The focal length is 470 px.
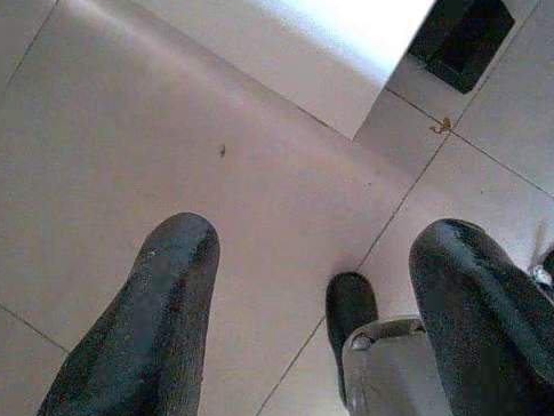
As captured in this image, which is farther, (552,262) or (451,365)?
(552,262)

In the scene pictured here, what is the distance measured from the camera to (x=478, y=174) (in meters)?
0.618

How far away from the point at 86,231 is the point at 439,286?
65.5 centimetres

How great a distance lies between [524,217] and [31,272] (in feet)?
2.298

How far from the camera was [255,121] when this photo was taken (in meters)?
0.643

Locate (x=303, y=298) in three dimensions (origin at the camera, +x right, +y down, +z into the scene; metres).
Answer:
(0.036, 0.126, 0.639)

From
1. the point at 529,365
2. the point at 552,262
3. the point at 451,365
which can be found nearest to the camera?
the point at 529,365

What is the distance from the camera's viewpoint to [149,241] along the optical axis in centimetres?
8.9

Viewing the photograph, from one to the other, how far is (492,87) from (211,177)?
39.8cm

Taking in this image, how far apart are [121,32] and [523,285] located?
69.8cm

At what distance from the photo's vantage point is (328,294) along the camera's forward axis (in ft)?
2.095

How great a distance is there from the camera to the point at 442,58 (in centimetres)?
60.4

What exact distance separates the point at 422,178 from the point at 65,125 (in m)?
0.512

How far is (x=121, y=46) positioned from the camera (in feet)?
2.187

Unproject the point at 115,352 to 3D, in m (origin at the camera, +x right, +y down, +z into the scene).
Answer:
(-0.021, 0.019, 0.061)

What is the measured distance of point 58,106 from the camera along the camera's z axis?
68.0 centimetres

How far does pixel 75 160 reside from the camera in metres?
0.674

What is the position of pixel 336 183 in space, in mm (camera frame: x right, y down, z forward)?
(81, -33, 635)

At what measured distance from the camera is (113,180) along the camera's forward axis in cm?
66.6

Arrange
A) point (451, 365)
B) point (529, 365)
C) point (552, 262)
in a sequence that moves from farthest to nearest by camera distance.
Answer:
point (552, 262), point (451, 365), point (529, 365)

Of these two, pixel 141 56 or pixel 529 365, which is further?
pixel 141 56

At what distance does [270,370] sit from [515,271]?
608 mm
